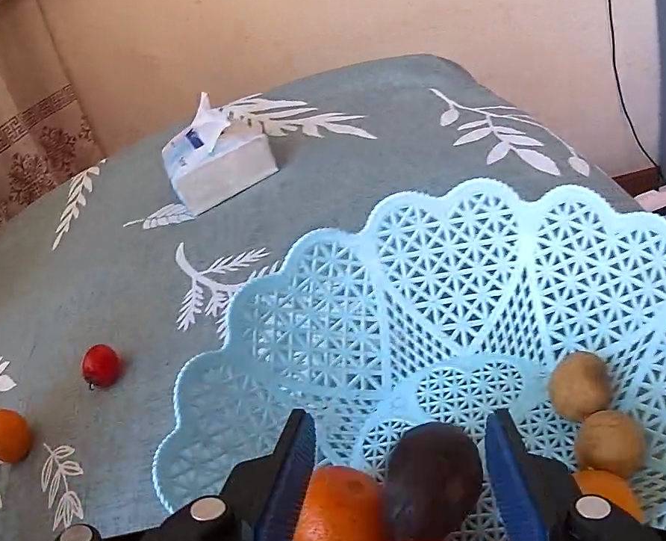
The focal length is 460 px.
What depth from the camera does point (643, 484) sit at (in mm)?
120

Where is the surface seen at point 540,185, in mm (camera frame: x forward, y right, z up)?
(273, 132, 57)

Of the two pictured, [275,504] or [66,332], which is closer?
[275,504]

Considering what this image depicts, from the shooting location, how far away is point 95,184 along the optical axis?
0.560 metres

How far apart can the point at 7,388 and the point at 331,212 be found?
1.035 feet

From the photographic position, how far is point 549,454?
5.86 inches

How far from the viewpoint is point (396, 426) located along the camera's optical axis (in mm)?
185

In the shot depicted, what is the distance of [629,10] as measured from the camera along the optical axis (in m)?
1.012

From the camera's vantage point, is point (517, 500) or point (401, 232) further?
point (401, 232)

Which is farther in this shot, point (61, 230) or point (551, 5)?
point (551, 5)

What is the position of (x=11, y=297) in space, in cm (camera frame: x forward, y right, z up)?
(43.9, -37.8, -2.1)

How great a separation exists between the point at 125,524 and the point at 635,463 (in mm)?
227

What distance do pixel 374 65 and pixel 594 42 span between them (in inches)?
38.65

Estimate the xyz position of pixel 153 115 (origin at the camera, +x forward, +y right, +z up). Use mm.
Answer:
(1134, -495, 422)

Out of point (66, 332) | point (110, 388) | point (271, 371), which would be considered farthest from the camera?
point (66, 332)

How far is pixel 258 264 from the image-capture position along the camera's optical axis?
0.318m

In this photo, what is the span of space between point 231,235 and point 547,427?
274mm

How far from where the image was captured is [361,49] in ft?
3.580

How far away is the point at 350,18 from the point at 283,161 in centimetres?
81.6

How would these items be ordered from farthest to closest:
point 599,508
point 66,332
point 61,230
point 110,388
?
point 61,230, point 66,332, point 110,388, point 599,508

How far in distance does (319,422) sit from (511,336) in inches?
3.70

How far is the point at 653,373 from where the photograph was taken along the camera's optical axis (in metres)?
0.141

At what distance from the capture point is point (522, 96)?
1183 mm
